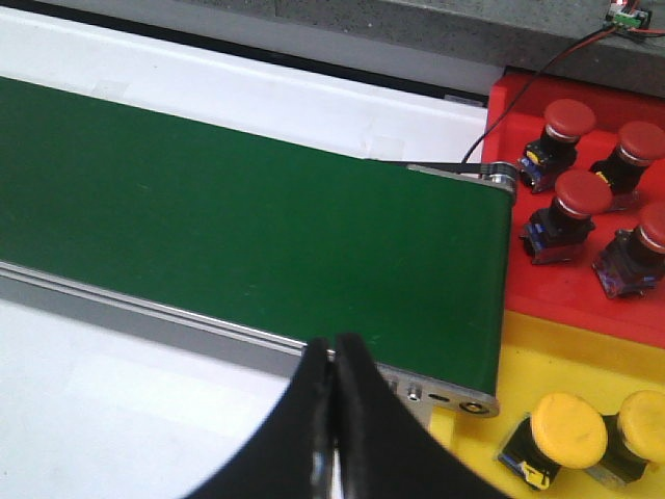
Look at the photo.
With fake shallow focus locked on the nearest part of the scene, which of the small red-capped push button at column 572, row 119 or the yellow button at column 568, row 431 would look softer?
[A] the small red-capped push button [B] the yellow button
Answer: A
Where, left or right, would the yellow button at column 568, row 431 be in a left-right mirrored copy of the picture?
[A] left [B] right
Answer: A
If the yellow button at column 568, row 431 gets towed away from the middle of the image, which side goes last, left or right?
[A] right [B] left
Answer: B
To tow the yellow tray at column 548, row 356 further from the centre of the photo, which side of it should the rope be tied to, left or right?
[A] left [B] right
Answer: B
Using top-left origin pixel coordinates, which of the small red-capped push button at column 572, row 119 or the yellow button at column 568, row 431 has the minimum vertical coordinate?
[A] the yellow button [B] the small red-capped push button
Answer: B
